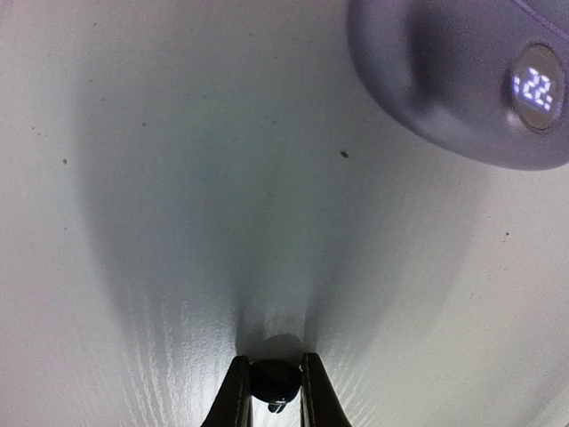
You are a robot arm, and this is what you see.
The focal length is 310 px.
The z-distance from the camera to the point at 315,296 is 84 millimeters.
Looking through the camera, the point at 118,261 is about 78 millimeters away.
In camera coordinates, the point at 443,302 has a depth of 88 millimeters.
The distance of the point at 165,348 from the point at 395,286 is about 77 millimeters.
